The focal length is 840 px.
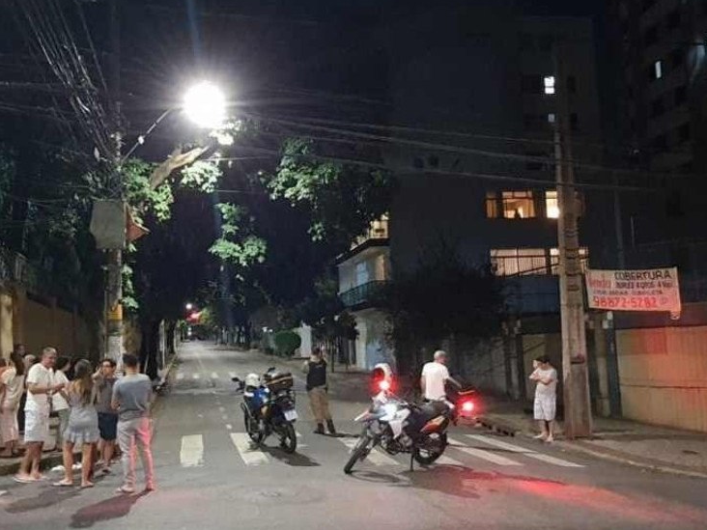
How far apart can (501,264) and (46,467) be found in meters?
37.7

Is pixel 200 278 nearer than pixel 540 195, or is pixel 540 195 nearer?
pixel 200 278

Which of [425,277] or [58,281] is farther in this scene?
[425,277]

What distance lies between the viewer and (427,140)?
144ft

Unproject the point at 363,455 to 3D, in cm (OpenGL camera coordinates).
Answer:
(13, -257, -1132)

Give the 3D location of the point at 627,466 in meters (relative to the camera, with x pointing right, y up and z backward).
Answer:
(4.18, -3.11, -13.28)

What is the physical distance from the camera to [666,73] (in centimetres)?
6978

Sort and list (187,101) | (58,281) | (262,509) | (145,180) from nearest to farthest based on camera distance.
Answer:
(262,509)
(187,101)
(145,180)
(58,281)

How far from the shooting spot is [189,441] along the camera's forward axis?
15256mm

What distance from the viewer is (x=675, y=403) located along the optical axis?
18.0 metres

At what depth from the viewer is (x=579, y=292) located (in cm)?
1634

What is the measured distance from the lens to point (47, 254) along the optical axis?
79.5 ft

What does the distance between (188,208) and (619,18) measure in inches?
2280

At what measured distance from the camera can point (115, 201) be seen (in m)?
16.6

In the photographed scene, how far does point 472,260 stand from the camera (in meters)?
46.5

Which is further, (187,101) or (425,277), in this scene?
(425,277)

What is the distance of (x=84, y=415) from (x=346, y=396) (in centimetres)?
2065

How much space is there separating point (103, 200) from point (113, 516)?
9.77 metres

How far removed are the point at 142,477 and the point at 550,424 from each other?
8.67 metres

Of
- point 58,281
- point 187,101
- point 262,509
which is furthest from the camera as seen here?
point 58,281

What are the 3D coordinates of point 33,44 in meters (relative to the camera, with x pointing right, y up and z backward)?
(-6.40, 4.41, -16.32)

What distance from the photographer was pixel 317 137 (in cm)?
2037

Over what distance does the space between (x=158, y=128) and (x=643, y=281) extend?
1382 cm
